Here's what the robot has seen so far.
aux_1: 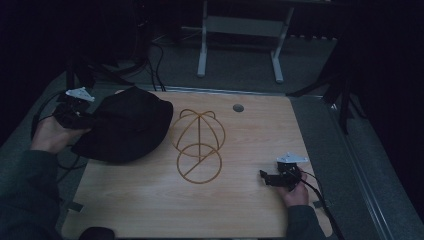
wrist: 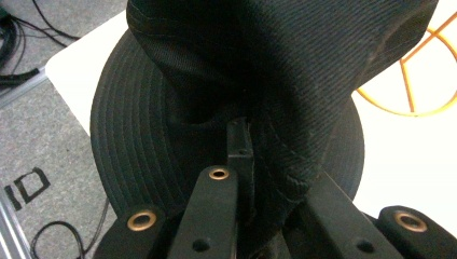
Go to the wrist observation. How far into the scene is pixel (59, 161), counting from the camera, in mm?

The depth at pixel (59, 161) is 950 millimeters.

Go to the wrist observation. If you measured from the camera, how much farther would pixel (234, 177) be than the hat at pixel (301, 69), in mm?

Pixel (234, 177) is more remote from the camera than the hat at pixel (301, 69) by 20 millimeters.

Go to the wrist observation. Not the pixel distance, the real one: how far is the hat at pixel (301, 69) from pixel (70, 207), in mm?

In the real scene, the hat at pixel (301, 69) and pixel (70, 207) are separated by 1090 millimeters, point to point.

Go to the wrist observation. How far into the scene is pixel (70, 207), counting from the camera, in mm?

From where the picture was taken, pixel (70, 207) is about 891 millimeters away.

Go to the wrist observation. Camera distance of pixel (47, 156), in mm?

Pixel (47, 156) sits 960 millimeters from the camera.

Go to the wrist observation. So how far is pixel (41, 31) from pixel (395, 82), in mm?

The Euclidean distance from pixel (41, 31) to pixel (395, 82) measures 1496 millimeters.

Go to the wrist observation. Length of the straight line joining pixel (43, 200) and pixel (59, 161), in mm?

Measured point to point, pixel (43, 200) and pixel (59, 161) are 155 millimeters apart.

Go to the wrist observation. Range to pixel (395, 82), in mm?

The distance between the camera and pixel (395, 82) comes out to 310 millimeters.

